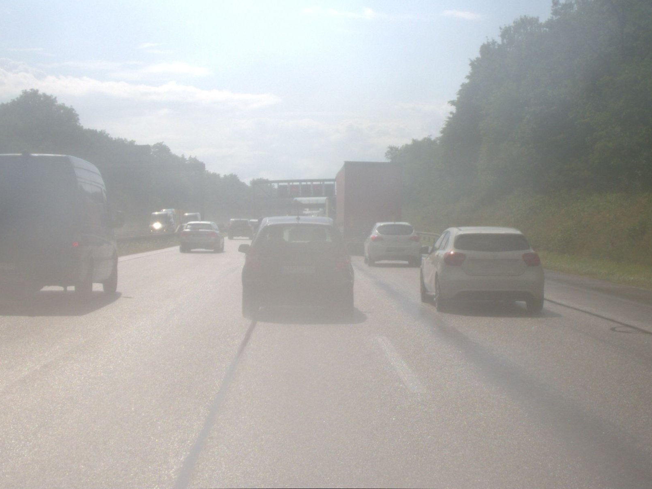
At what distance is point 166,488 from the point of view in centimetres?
795

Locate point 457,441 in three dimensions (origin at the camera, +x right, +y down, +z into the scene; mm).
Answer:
(933, 1389, 9930)

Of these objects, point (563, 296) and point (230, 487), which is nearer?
point (230, 487)

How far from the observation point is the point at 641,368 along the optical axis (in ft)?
47.4

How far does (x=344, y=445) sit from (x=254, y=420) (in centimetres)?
132

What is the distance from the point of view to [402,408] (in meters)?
11.4

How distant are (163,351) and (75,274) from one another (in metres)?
7.86

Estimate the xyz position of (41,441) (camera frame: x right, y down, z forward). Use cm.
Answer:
(-197, 136, 967)

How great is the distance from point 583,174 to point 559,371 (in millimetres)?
61513

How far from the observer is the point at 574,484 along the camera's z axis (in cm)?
824

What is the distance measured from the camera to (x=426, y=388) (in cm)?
1263

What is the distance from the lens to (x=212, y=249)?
210 feet

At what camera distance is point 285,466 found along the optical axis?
8611 mm

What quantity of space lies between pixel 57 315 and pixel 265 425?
38.1 ft

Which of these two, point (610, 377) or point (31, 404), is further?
point (610, 377)

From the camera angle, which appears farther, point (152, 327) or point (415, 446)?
point (152, 327)

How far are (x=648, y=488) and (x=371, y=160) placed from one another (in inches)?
2120

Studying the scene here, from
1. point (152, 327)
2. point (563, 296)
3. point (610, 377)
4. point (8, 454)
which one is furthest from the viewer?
point (563, 296)

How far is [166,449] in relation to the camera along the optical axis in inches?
365

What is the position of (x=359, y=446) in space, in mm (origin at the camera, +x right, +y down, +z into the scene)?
(226, 1363, 9478)

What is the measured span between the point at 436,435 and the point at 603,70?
60.3 metres

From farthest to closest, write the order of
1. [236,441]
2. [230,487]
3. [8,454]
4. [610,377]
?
1. [610,377]
2. [236,441]
3. [8,454]
4. [230,487]

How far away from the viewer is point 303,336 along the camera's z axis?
18.2m
